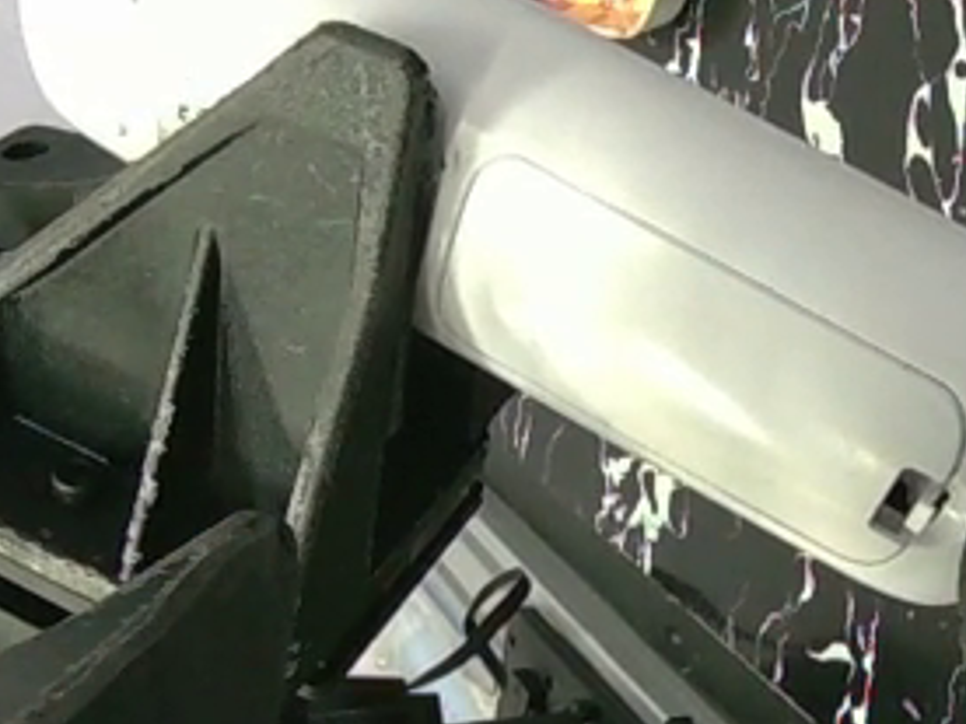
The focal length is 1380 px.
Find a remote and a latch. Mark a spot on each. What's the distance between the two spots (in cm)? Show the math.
Remote: pixel (565, 271), depth ≈ 14.9 cm
Latch: pixel (915, 512), depth ≈ 14.7 cm
Gap across the image ≈ 4.6 cm
Depth gap = 14.9 - 14.7 = 0.2 cm
Straight-line distance = √(gap across the image² + depth gap²) = √(4.6² + 0.2²) = 4.6 cm
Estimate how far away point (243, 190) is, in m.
0.153
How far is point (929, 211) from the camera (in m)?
0.155
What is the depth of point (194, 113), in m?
0.162
